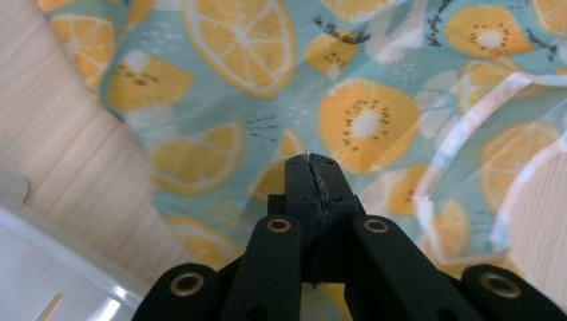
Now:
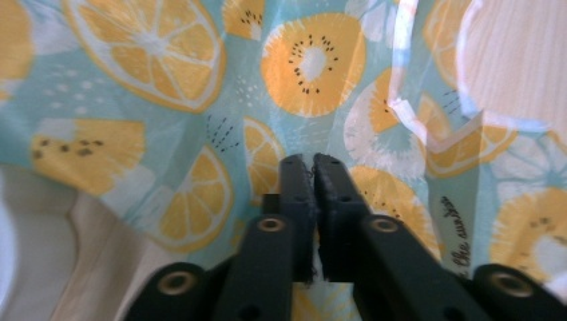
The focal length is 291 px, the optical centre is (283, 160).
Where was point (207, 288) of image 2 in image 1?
on the gripper
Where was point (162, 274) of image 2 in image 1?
on the gripper
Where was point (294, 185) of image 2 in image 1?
on the gripper
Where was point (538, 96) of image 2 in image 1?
out of view
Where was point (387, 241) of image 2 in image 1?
on the gripper
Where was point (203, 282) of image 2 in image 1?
on the gripper
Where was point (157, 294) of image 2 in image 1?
on the gripper
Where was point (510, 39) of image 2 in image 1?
out of view
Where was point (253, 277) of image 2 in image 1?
on the gripper
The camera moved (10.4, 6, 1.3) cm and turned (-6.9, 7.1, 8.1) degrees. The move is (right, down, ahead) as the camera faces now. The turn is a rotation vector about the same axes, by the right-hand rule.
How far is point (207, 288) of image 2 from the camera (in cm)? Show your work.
In image 1: it moves with the camera, so can't triangulate
Depth: about 5.6 cm
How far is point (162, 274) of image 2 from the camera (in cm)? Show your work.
In image 1: it moves with the camera, so can't triangulate
Depth: about 5.8 cm
